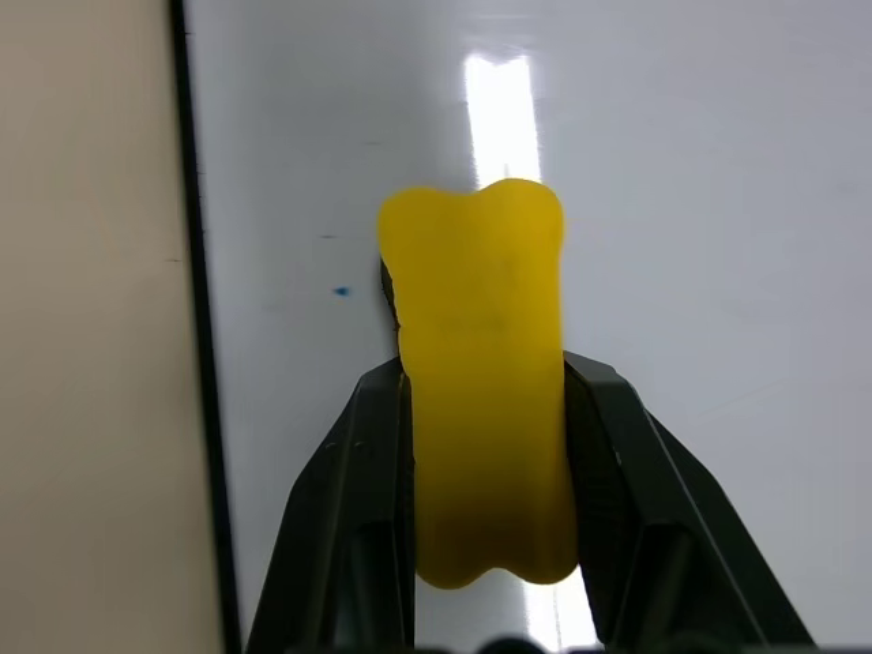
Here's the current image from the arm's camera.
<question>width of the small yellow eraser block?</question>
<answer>24 mm</answer>
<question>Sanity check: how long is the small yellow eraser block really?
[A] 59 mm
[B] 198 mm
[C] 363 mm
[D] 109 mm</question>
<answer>A</answer>
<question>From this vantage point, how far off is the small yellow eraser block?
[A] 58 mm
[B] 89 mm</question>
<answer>B</answer>
